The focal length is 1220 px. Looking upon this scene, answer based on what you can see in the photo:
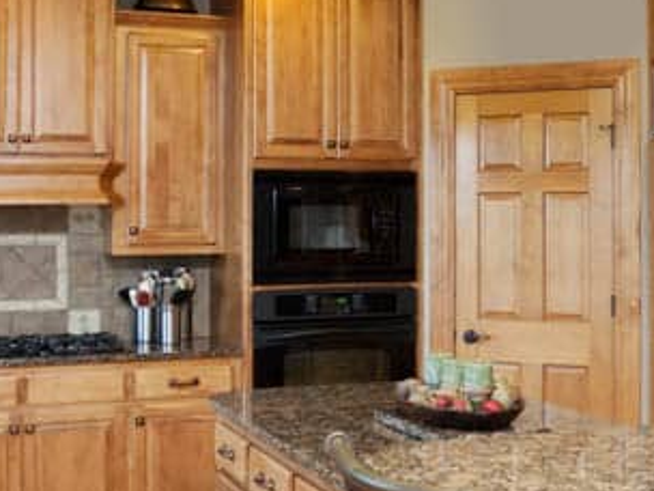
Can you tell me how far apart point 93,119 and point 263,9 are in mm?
823

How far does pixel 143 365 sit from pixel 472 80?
5.88 feet

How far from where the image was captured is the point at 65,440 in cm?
484

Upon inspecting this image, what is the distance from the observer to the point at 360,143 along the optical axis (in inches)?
203

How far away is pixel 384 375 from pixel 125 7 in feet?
6.46

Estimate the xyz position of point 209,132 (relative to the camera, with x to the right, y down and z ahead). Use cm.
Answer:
(-50, -48, 530)

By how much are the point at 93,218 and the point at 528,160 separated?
6.32 ft

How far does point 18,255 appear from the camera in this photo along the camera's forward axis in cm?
538

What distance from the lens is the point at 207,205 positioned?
17.4 ft

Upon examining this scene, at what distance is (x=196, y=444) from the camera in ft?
16.4

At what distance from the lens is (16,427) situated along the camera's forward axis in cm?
478

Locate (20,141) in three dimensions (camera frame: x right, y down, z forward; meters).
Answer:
(-1.22, -0.41, 4.98)

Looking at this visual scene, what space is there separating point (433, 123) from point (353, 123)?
13.3 inches

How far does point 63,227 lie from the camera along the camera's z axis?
5.44 m

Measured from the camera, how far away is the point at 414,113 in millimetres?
5197

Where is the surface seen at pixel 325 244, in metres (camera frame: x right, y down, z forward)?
(0.00, 0.00, 5.11)

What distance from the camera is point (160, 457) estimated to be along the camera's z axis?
496cm

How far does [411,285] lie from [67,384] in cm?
147
